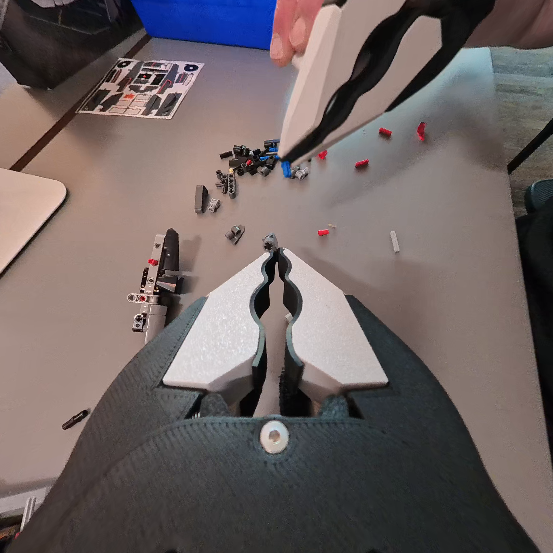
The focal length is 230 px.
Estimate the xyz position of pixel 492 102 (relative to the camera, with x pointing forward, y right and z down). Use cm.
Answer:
(30.6, 28.5, -23.0)

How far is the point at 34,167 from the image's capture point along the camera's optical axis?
306 mm

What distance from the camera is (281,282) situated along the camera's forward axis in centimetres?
21.8

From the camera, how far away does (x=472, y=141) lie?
27.9cm

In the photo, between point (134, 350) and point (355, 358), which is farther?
point (134, 350)

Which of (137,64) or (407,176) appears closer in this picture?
(407,176)

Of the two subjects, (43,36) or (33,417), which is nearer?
(33,417)

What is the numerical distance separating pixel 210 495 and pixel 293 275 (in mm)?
80

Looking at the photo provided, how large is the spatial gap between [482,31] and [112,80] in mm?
505

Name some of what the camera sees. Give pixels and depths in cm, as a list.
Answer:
- blue pin [285,169]: 14.3 cm
- grey axle [395,240]: 22.4 cm
- black pin [78,418]: 17.6 cm
- small dark grey connector [270,243]: 14.5 cm
- grey table [419,329]: 19.3 cm
- sticker sheet [140,86]: 37.3 cm

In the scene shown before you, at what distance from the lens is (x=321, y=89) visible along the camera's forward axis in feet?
0.382

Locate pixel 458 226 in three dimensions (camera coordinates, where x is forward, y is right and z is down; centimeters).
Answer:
(23.2, 18.2, -5.0)

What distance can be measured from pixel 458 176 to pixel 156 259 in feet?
1.076

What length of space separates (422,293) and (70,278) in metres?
0.337

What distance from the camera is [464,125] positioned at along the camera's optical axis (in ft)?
0.956

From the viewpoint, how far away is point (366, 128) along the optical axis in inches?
11.80

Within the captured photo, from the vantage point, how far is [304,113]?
12.4 centimetres

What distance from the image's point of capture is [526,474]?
15.1 centimetres
